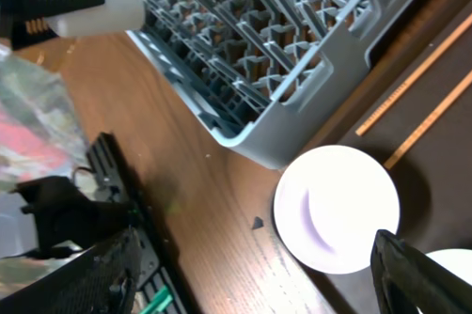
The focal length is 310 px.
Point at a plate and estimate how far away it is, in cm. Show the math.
Location: (337, 199)
Edges: (295, 256), (373, 159)
Apparent size = sqrt((373 - 295)**2 + (256 - 159)**2) = 124 px
Physical size ~ 12.0 cm
Depth = focal length * physical size / apparent size = 310 * 12.0 / 124 = 30.0 cm
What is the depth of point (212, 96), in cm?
45.0
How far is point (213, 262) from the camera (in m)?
0.402
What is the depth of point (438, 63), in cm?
31.4
